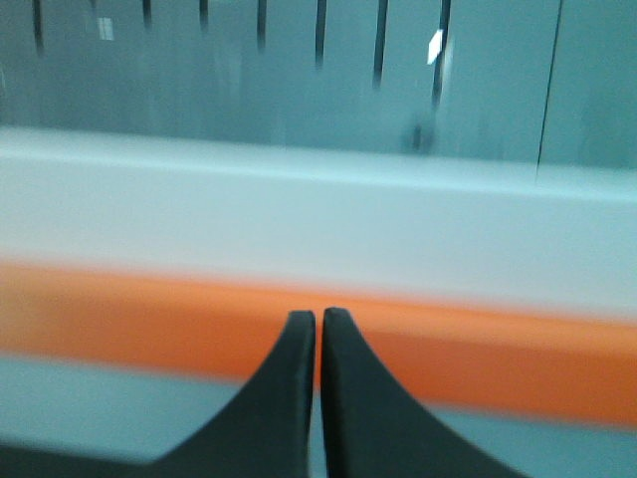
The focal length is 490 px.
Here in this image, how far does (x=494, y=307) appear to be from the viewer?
0.598 ft

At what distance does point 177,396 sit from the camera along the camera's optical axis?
0.195 m

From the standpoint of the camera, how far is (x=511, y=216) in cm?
17.7

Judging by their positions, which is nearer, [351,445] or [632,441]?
[351,445]

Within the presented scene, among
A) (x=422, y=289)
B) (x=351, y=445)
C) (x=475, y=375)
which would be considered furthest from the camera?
(x=422, y=289)

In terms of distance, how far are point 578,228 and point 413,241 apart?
0.189 feet

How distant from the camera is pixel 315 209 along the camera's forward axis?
185mm

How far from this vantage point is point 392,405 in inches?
3.04

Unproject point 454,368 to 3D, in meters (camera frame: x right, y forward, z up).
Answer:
(0.045, 0.165, -0.049)

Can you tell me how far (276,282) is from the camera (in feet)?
0.631

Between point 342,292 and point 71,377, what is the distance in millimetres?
114

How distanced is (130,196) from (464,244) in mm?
128

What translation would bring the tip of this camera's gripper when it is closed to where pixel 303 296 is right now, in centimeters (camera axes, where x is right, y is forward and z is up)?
(-0.6, 6.8, 0.2)

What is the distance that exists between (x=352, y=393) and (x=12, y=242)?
177 millimetres

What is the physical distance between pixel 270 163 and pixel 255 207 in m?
0.018

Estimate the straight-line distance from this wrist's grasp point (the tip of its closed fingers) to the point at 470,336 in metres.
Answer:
0.067

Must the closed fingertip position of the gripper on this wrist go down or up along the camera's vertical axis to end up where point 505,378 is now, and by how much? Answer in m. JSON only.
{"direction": "down", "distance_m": 0.022}

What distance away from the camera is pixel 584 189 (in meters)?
0.176

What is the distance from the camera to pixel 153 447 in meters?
0.216

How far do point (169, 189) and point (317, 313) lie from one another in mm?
74

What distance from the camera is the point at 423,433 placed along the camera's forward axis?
68mm

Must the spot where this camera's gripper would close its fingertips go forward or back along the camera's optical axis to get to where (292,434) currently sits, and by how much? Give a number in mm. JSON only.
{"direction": "back", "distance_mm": 53}

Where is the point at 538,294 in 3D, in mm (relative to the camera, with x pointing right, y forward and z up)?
(80, 181, -26)

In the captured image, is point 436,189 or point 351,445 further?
point 436,189

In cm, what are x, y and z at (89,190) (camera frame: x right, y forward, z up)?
(-9.0, 19.2, 1.3)

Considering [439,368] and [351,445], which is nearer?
[351,445]

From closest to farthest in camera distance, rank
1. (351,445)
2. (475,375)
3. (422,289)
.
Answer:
1. (351,445)
2. (475,375)
3. (422,289)
